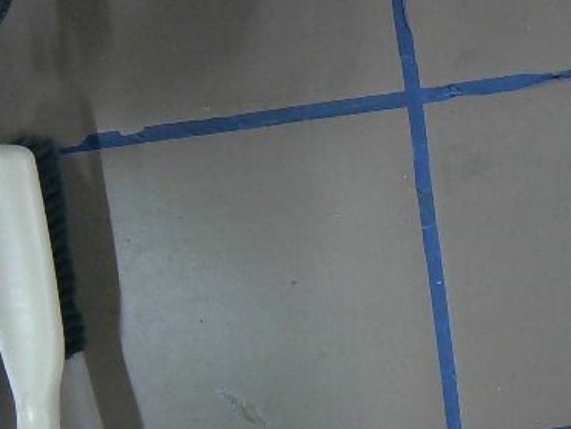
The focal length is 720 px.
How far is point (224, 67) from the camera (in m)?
0.46
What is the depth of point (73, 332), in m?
0.47
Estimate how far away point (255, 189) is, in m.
0.47
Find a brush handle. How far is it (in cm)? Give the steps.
Position in the image: (10, 210)
Opposite edges: (3, 358), (63, 351)
Apparent span = sqrt((63 - 3)**2 + (358 - 351)**2) = 60 px
True span ~ 3.5 cm
Depth = focal length * true span / apparent span = 720 * 3.5 / 60 = 42.0 cm
